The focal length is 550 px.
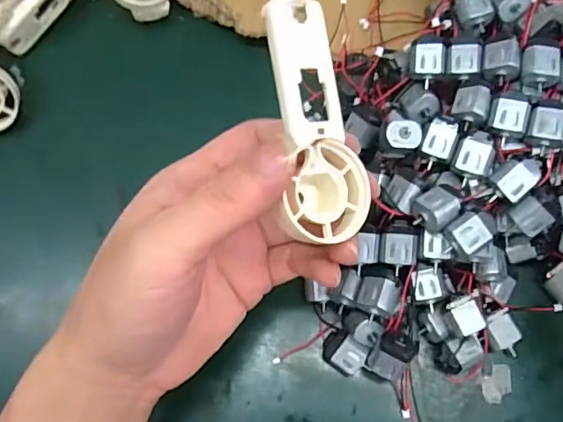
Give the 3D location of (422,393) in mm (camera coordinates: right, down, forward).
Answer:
(81, 104, 303)

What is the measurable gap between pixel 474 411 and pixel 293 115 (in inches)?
8.06

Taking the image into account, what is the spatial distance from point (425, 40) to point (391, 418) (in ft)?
0.695

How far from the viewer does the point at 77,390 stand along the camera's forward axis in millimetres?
213

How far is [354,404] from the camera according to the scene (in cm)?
30.3

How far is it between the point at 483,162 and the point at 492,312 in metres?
0.088

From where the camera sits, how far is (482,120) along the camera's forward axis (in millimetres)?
284

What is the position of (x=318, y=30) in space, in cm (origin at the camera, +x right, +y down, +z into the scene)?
(1.5, -7.0, 21.4)

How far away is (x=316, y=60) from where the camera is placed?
212 mm

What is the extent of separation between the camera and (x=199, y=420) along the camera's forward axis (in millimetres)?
309

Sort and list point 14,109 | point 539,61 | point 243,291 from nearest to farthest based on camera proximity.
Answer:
point 243,291 < point 539,61 < point 14,109

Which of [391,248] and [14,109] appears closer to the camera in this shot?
[391,248]

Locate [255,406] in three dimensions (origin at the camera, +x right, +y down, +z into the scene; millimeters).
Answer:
(-14, 110, 306)

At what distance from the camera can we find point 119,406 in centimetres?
22.5

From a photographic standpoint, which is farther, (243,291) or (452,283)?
(452,283)

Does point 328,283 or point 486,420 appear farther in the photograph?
point 486,420

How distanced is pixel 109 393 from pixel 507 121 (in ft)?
0.741

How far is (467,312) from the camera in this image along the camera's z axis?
28.5 cm

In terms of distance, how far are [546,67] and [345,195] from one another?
0.146 metres

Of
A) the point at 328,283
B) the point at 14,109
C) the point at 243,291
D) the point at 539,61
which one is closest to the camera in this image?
the point at 328,283

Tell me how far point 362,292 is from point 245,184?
122 millimetres

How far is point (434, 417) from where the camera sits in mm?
299

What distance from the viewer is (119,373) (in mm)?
214
